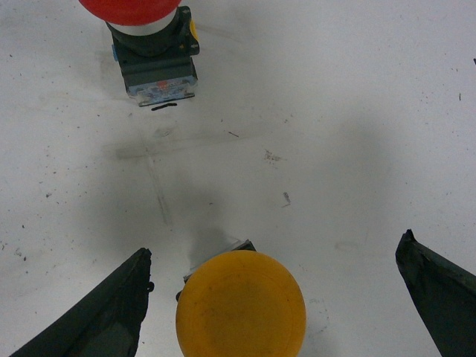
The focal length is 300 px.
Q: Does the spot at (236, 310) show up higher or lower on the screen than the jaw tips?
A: lower
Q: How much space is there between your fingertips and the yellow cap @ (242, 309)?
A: 2.2 cm
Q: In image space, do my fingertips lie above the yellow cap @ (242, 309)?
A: yes
